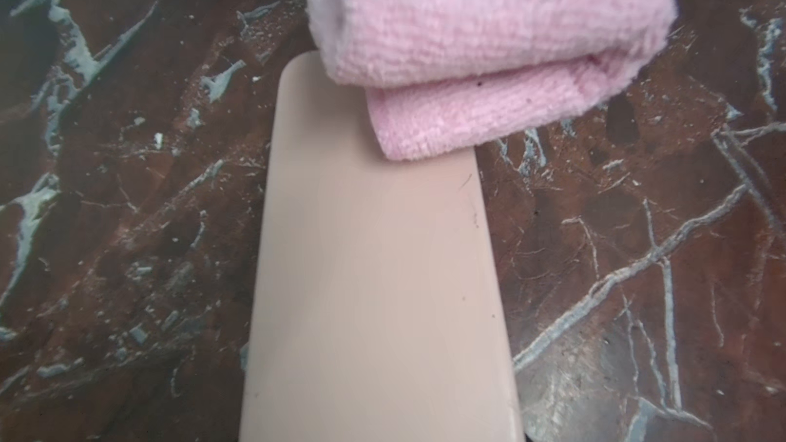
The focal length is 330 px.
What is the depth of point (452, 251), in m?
0.090
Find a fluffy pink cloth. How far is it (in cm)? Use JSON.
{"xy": [481, 51], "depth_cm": 7.5}
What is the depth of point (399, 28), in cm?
7.2
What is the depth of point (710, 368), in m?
0.118
